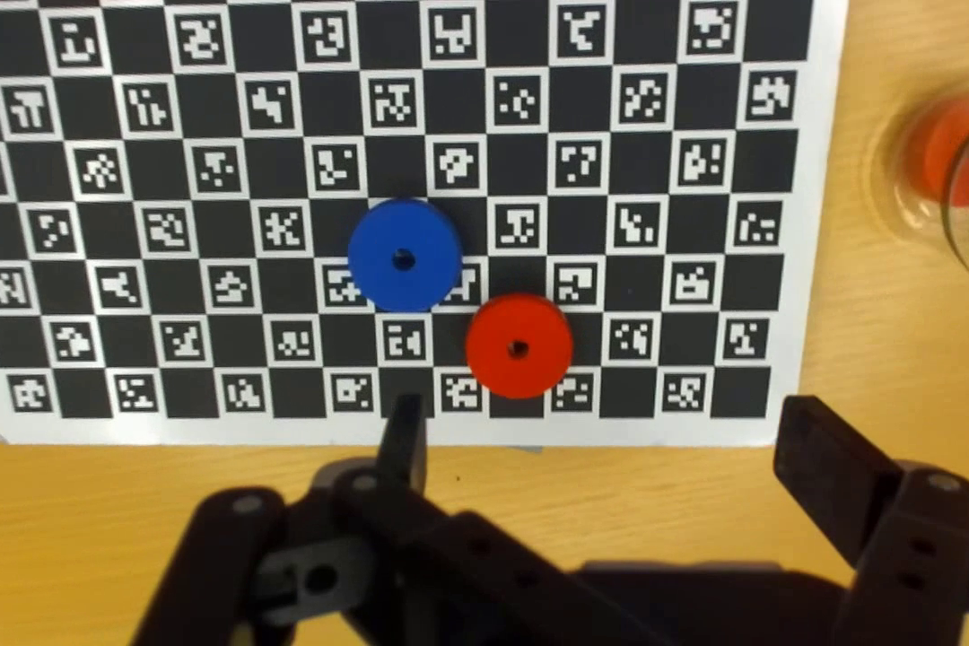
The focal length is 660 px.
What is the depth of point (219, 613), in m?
0.09
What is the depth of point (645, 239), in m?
0.22
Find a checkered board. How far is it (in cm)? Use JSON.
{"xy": [217, 430], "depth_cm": 24.7}
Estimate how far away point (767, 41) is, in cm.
20.4
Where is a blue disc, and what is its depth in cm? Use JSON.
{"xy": [382, 239], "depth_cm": 21.5}
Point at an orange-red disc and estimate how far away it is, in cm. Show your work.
Pixel: (536, 319)
Edges: (465, 346), (572, 346)
Size in pixels = 572 − 465 = 107 px
Real size ≈ 3.6 cm
Depth = focal length × real size / size in pixels = 660 × 3.6 / 107 = 22.2 cm
